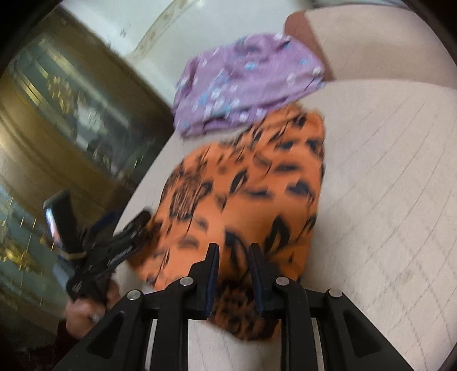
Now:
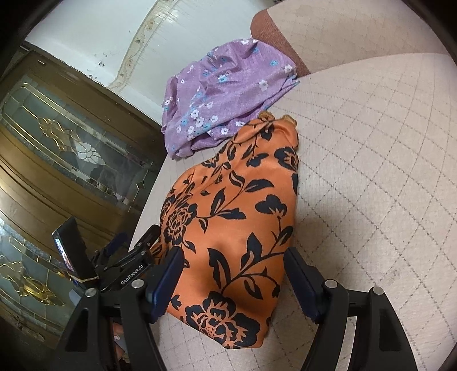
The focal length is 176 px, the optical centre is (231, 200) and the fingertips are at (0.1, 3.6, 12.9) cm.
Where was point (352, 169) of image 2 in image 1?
[374, 173]
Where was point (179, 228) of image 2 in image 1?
[188, 204]
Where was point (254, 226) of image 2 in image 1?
[281, 210]
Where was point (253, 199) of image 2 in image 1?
[281, 182]
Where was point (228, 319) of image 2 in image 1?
[246, 308]
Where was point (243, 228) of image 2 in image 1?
[268, 210]
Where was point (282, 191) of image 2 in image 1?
[311, 179]
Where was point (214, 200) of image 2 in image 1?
[235, 179]
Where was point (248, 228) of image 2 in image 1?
[275, 211]
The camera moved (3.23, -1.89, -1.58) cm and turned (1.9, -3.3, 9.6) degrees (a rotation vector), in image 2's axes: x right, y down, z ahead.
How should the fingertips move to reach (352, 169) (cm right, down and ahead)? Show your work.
In image 1: (374, 173)
Lens distortion: too large to triangulate
Depth by eye ≈ 15.6 cm
Right of the camera ≈ 13.1 cm
Down from the camera ≈ -3.4 cm
Offset = (right, down, depth) - fingertips = (13.1, -3.4, 15.6) - (0.1, 3.6, 12.9) = (13.0, -7.0, 2.7) cm
Between the fingers? no
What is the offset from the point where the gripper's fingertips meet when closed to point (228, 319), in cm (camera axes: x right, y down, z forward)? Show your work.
In image 1: (246, 308)
Lens distortion: too large to triangulate
Depth by eye ≈ 12.7 cm
Right of the camera ≈ -0.2 cm
Down from the camera ≈ 10.2 cm
Offset = (right, down, depth) - fingertips = (-0.2, 10.2, 12.7) - (0.1, 3.6, 12.9) = (-0.3, 6.6, -0.2) cm
Between the fingers? no
